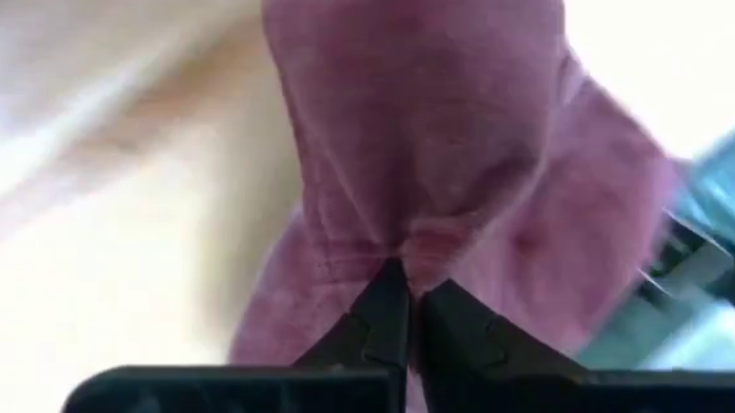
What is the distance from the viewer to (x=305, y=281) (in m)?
0.126

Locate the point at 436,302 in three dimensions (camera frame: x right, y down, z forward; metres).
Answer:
(0.013, 0.018, 0.077)

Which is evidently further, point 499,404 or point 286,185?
point 286,185

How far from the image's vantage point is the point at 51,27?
0.315 feet

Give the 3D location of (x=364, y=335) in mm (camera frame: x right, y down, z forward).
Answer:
(0, 20, 65)

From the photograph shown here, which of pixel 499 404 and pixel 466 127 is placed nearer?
pixel 499 404

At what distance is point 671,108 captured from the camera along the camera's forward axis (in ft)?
0.742

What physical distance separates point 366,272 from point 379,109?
0.045m

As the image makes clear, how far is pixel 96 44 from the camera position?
4.00 inches

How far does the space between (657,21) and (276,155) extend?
0.180 m

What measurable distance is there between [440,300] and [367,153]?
5.1cm

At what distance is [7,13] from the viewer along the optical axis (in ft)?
0.300

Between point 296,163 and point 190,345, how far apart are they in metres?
0.088

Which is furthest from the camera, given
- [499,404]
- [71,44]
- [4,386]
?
[4,386]

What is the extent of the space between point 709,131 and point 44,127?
337mm

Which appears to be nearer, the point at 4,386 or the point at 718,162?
the point at 4,386

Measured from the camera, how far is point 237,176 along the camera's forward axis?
13.7 cm

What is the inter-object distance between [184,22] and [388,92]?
5.6cm

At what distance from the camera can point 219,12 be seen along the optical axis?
4.30 inches

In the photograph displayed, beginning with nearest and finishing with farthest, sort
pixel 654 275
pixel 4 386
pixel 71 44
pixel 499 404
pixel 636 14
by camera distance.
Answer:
pixel 499 404
pixel 71 44
pixel 4 386
pixel 636 14
pixel 654 275

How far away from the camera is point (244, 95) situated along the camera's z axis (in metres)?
0.124

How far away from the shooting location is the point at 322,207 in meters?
0.123

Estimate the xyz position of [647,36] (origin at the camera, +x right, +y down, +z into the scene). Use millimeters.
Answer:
(127, -77, 187)
